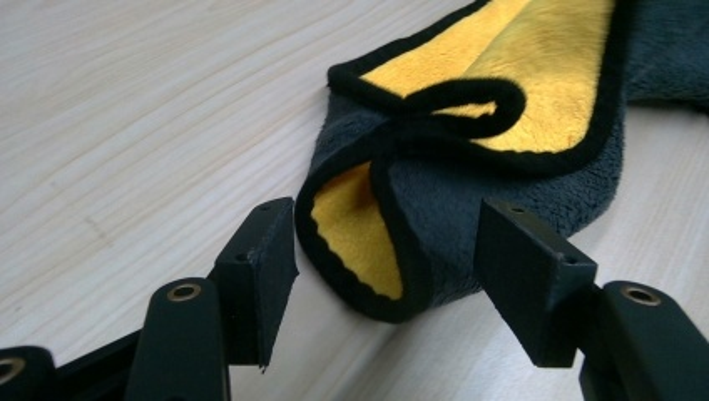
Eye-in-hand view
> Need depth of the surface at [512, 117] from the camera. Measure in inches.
5.8
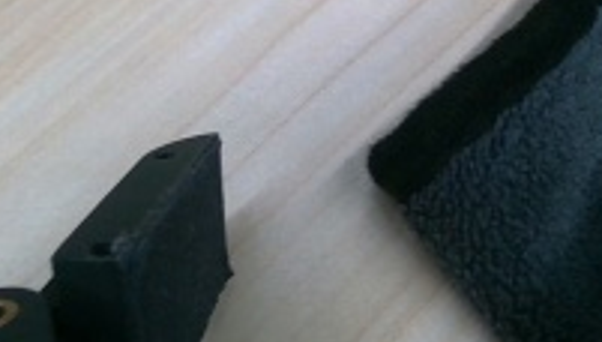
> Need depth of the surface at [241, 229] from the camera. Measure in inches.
4.5
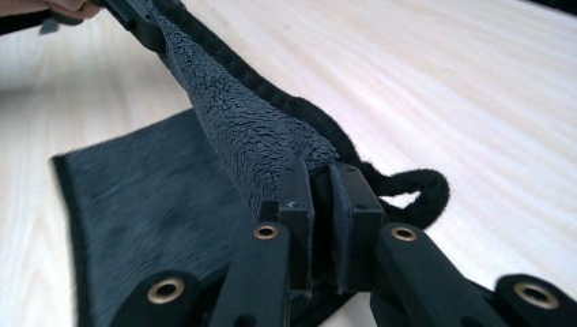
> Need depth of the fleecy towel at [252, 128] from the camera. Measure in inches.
4.3
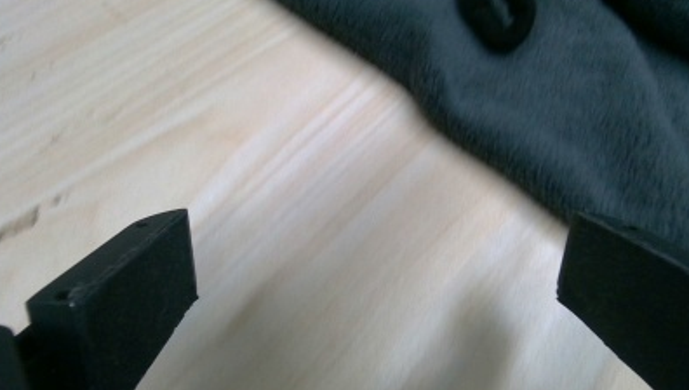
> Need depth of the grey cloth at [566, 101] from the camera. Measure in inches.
5.5
